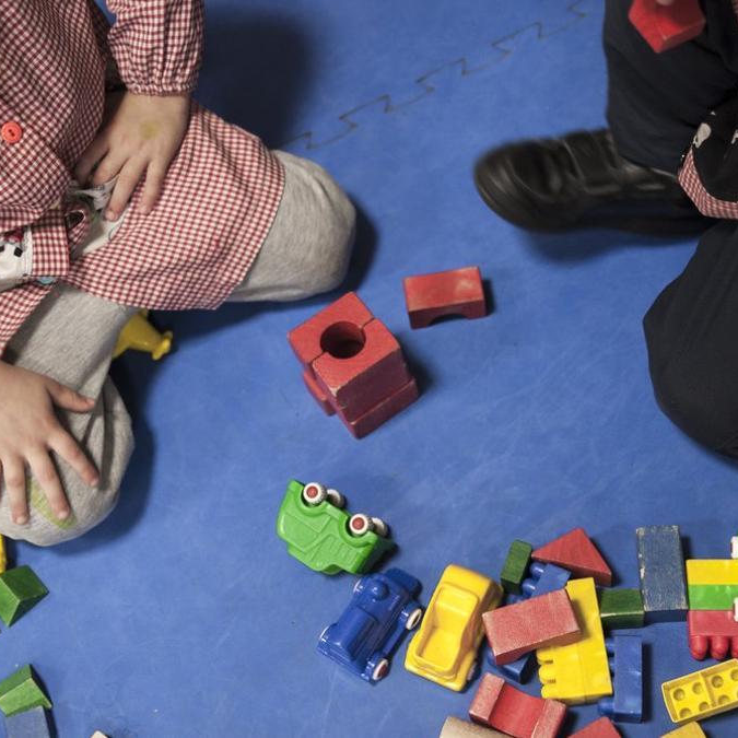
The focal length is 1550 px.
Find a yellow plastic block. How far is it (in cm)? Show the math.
Pixel: (577, 655)
Opposite edges: (570, 704), (589, 580)
Span in the image = √((589 - 570)² + (704 - 580)²) = 125 px
Actual span ≈ 8.6 cm
Depth = focal length × actual span / span in the image = 1550 × 8.6 / 125 = 106.6 cm
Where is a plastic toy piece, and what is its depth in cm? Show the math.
Pixel: (452, 628)
Opposite edges: (432, 680), (472, 572)
Span in the image = √((472 - 432)² + (680 - 572)²) = 115 px
Actual span ≈ 7.9 cm
Depth = focal length × actual span / span in the image = 1550 × 7.9 / 115 = 106.5 cm
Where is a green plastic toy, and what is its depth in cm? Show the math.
Pixel: (328, 530)
Opposite edges: (281, 504), (378, 559)
Span in the image = √((378 - 281)² + (559 - 504)²) = 112 px
Actual span ≈ 7.9 cm
Depth = focal length × actual span / span in the image = 1550 × 7.9 / 112 = 109.3 cm
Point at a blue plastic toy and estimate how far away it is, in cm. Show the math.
Pixel: (373, 624)
Opposite edges: (344, 666), (409, 574)
Span in the image = √((409 - 344)² + (666 - 574)²) = 113 px
Actual span ≈ 7.8 cm
Depth = focal length × actual span / span in the image = 1550 × 7.8 / 113 = 107.0 cm
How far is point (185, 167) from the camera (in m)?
1.165
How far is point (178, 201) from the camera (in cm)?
115.5
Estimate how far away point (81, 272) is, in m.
1.143
